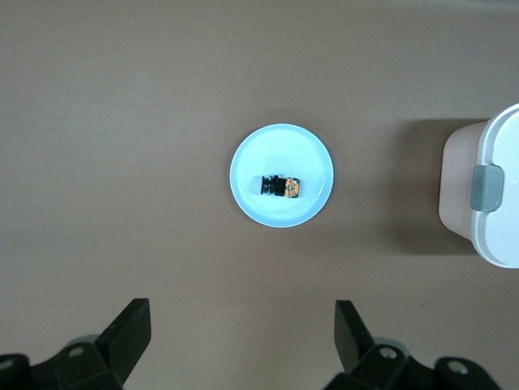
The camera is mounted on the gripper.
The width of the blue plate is 187mm.
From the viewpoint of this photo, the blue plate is 573mm away.
